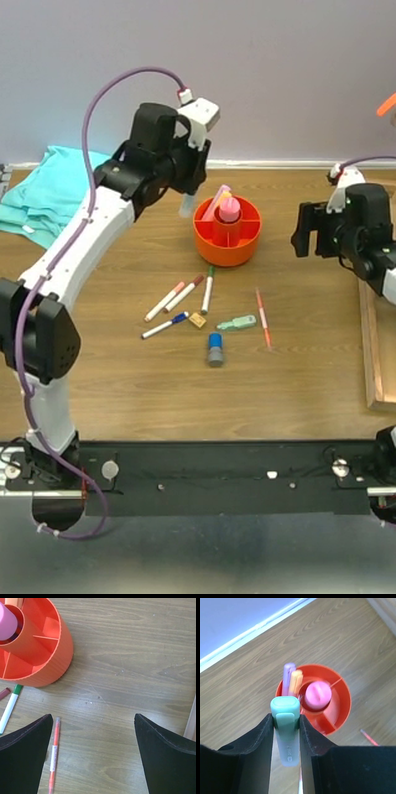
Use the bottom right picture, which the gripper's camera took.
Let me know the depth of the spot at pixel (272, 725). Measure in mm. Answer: 126
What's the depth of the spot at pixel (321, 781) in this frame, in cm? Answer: 4.9
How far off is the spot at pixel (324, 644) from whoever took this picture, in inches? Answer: 17.6
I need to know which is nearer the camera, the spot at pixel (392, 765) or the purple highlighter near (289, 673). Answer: spot at pixel (392, 765)
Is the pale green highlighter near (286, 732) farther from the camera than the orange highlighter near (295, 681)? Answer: No
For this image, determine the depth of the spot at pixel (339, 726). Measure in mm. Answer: 308
